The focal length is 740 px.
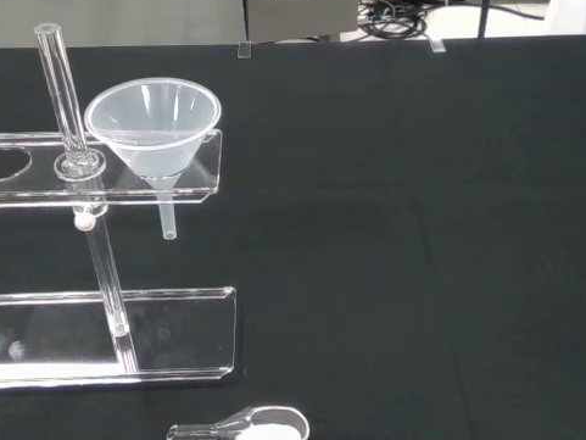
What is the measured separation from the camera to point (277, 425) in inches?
22.39

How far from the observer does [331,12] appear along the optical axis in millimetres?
1885

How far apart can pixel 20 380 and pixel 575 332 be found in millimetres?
469

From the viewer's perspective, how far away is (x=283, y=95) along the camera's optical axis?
949mm

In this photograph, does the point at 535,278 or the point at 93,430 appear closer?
the point at 93,430

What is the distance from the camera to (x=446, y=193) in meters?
0.80

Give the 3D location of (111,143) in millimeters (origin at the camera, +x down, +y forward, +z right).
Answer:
(-49, 478, -116)

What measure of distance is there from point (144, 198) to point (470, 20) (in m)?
1.92

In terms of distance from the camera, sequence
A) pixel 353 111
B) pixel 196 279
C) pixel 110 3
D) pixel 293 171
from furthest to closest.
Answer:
pixel 110 3
pixel 353 111
pixel 293 171
pixel 196 279

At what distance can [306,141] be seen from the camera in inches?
34.30

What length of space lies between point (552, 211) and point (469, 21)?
61.78 inches

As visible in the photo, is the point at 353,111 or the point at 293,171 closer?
the point at 293,171

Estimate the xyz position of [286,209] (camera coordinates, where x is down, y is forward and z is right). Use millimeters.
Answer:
(-12, 778, -6)

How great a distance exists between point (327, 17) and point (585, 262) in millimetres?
1314

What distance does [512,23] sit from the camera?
2.15 m

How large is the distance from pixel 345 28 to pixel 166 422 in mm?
1512

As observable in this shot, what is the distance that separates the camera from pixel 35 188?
1.659ft

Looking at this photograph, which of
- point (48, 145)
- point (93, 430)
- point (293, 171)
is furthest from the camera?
point (293, 171)

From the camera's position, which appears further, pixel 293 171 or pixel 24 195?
pixel 293 171

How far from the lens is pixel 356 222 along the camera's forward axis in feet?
2.50

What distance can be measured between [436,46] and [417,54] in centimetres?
3.6

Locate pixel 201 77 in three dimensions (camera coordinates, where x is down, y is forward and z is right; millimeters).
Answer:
(-189, 983, -121)

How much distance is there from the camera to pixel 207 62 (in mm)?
1014
